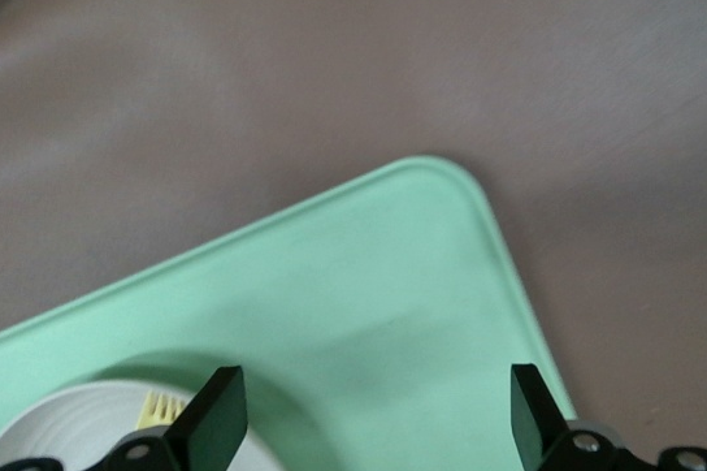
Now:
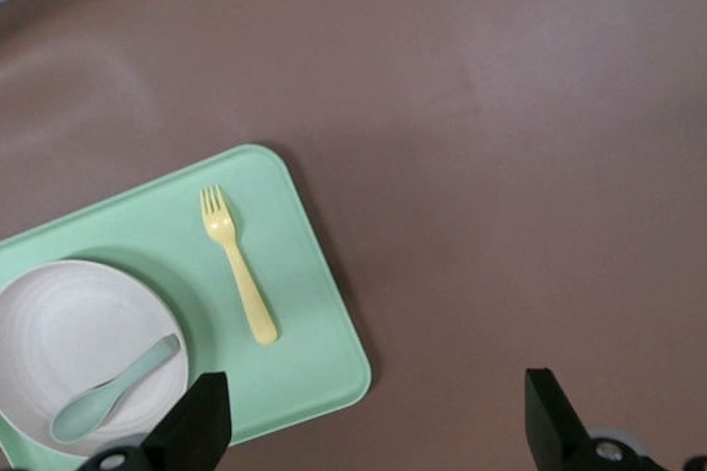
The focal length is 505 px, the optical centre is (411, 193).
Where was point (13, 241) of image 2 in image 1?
[18, 330]
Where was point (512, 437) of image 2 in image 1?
out of view
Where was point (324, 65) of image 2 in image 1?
[546, 15]
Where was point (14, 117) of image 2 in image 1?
[25, 128]
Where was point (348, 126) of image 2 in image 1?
[589, 122]
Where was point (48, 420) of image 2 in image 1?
out of view
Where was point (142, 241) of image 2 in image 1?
[224, 329]
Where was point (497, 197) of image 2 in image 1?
out of view
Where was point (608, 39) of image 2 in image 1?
out of view
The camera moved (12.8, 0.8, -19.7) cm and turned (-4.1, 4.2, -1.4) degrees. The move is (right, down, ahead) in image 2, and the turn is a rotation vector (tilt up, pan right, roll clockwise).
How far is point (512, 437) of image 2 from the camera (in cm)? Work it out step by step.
In image 1: out of view, so can't triangulate
Estimated depth ≈ 49.3 cm
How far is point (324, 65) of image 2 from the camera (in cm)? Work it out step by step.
In image 1: (546, 15)
Lens distortion: small
With the camera's turn undone = (546, 15) rotated by (4.1, -4.2, 1.4) degrees = (515, -20)
Disparity in x = 515 − 324 = 191 px
Pixels from centre = 515 − 411 = 104 px
Depth = (focal length × move right − pixels from centre × move ahead) / disparity = (505 × 12.8 − 104 × (-19.7)) / 191 = (6464 − (-2048.8)) / 191 = 8512.8 / 191 = 44.6 cm
